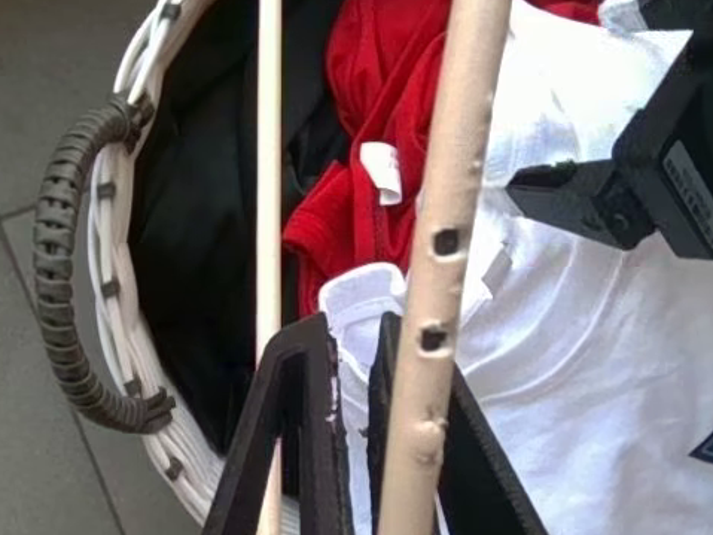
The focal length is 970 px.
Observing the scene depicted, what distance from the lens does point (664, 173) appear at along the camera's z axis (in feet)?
0.99

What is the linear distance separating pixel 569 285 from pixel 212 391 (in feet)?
0.57

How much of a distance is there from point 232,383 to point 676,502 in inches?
7.78

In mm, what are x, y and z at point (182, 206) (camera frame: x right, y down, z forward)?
(-75, -26, 417)

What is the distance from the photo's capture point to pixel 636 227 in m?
0.33

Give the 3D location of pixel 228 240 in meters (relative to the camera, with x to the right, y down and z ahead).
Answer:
(-0.056, -0.011, 0.421)

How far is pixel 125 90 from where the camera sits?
0.38 metres

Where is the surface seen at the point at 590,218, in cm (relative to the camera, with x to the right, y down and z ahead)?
(7.5, -1.5, 32.9)

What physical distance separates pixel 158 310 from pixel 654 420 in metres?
0.22

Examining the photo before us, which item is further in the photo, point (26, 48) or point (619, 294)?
point (26, 48)

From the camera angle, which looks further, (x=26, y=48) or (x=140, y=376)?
(x=26, y=48)

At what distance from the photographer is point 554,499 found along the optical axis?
1.236 ft

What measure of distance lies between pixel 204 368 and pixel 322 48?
0.15 m

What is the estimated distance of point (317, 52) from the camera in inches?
17.47

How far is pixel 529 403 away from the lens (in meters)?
0.36

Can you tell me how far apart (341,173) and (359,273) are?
4.7 centimetres

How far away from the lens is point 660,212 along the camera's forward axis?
1.032ft

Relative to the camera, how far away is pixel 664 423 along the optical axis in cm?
38.6

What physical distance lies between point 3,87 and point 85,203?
32.6 centimetres

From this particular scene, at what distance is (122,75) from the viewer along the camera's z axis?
378mm
